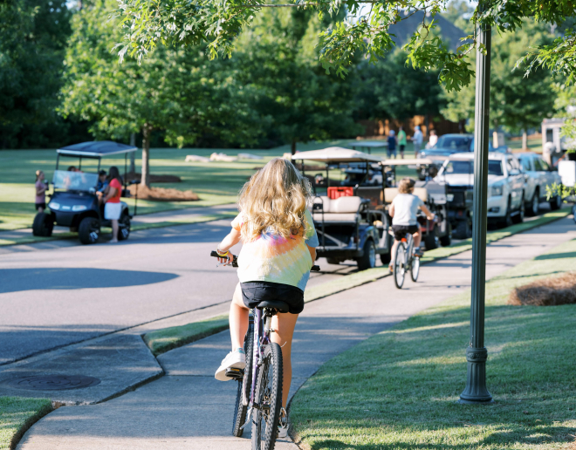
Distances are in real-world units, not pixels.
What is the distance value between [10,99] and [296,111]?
17.5 m

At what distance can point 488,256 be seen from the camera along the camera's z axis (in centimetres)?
1591

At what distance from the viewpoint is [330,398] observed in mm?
5792

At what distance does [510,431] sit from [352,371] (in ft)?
6.51

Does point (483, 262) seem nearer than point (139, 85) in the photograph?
Yes

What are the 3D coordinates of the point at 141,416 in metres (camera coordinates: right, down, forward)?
(-1.04, 1.37, 5.43)

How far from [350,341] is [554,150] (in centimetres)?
3303

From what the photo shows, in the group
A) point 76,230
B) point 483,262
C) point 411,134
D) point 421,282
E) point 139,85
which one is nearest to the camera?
point 483,262

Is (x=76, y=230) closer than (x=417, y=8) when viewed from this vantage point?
No

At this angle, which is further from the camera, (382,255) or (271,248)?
(382,255)

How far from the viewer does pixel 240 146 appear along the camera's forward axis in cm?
6271

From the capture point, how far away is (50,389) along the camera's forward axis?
6215mm

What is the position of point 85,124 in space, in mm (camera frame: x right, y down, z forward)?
(-16680, -8287, 62483)

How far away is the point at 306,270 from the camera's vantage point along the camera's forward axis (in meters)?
4.59

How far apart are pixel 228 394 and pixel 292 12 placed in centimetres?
3397

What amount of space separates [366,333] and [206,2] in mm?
4339

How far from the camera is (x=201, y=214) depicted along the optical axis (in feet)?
83.5

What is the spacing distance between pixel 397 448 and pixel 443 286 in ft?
25.8

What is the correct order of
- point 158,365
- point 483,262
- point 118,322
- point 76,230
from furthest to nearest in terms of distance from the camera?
point 76,230 → point 118,322 → point 158,365 → point 483,262

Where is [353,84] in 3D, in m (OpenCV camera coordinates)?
(3.68, -7.86, 42.26)

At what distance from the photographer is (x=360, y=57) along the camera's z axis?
4382 cm

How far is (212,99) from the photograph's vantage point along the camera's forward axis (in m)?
31.0

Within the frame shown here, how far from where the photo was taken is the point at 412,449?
4565 mm
